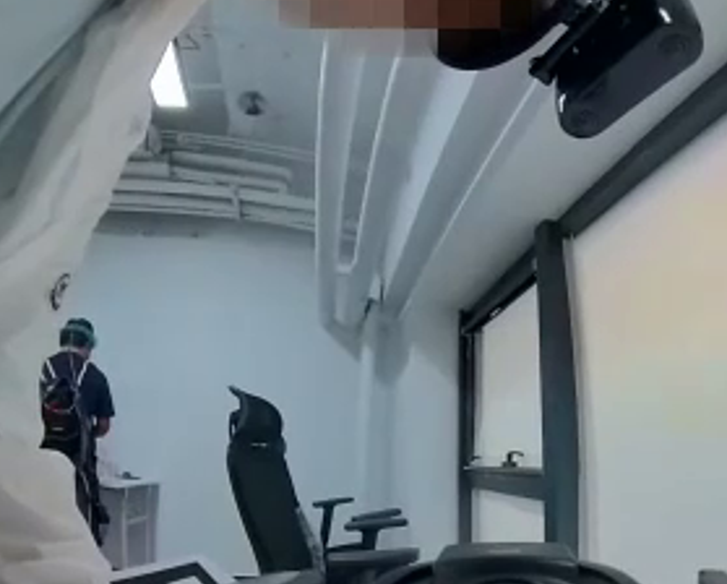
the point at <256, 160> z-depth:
111.3 in
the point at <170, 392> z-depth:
105.7 in
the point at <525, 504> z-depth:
47.6 in
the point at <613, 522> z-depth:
29.9 in
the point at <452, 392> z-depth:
79.9 in
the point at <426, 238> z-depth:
76.7 in
